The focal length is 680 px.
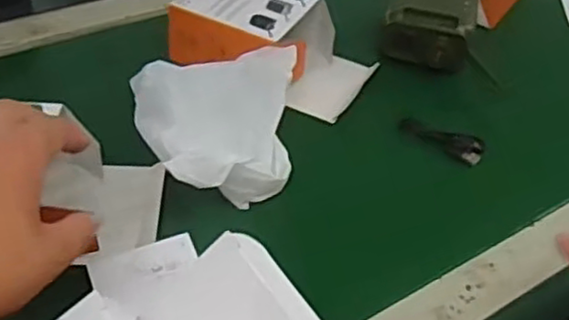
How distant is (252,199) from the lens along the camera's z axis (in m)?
0.520

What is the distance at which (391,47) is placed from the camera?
0.684 meters

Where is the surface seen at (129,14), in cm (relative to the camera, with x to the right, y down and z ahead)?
(-16.1, -15.2, 70.1)

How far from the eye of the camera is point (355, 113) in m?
0.615

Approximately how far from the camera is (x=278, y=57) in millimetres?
573

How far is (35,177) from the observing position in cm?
33.1

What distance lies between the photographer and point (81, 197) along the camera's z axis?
0.510m

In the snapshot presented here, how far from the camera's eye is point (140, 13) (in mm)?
705

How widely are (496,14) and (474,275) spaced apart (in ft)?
1.202

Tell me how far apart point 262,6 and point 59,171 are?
9.09 inches

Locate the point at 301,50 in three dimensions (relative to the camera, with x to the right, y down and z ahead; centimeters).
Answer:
(1.5, -9.5, 58.3)

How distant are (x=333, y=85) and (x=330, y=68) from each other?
0.029 metres

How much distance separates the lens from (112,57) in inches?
32.73

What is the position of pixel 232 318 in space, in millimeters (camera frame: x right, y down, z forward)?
(-21, 64, 285)

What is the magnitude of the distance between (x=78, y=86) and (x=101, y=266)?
404 millimetres

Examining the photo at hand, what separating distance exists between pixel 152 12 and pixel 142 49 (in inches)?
5.67

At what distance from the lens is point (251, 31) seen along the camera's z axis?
584 mm

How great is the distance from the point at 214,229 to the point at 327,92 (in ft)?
0.562
